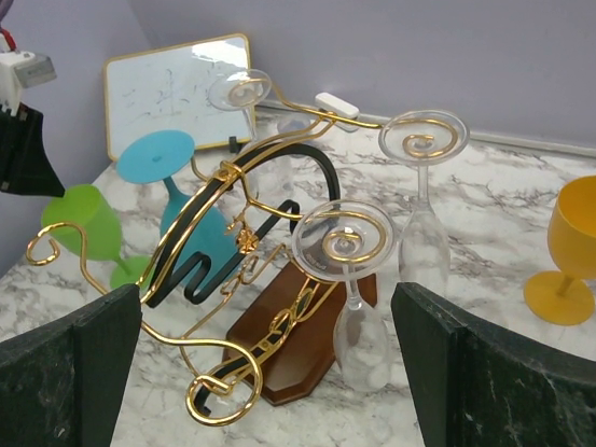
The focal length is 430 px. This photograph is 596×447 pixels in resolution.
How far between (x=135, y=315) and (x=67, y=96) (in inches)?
31.72

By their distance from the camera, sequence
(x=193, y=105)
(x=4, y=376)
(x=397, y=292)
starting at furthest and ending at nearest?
(x=193, y=105) > (x=397, y=292) > (x=4, y=376)

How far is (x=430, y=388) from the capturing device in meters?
0.114

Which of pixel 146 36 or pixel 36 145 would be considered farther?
pixel 146 36

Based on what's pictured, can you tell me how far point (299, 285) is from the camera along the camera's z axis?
0.580 metres

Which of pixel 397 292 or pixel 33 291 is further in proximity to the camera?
pixel 33 291

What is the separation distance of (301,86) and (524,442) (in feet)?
2.741

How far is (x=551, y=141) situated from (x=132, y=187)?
2.395ft

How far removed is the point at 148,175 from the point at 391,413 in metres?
0.359

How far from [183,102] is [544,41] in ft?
1.960

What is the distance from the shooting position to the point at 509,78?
64.3 cm

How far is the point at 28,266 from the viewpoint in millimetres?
719

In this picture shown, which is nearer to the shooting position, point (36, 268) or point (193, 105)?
point (36, 268)

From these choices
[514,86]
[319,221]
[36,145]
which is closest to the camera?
[319,221]

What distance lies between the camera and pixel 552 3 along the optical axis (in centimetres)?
54.7

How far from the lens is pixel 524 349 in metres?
0.085

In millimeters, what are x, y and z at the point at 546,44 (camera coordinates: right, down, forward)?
(336, -241, 584)

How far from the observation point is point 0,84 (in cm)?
43.6

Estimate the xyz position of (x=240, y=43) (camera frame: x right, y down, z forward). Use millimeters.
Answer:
(-108, -339, 806)

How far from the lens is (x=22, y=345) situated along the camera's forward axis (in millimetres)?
89

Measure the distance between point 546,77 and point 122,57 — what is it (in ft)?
2.472

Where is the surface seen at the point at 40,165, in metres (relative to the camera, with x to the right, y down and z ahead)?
(-0.303, -0.069, 0.490)

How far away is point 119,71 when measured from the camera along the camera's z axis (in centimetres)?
84.0
